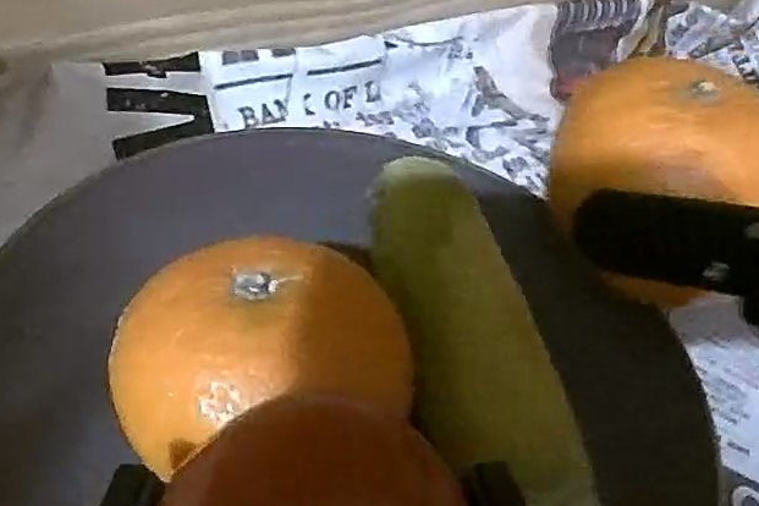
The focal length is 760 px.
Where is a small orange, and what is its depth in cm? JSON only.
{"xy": [251, 322], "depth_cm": 14.0}
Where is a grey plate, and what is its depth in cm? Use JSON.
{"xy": [26, 443], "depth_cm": 15.9}
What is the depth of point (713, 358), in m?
0.22
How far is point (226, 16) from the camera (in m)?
0.26
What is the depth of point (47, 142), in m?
0.23
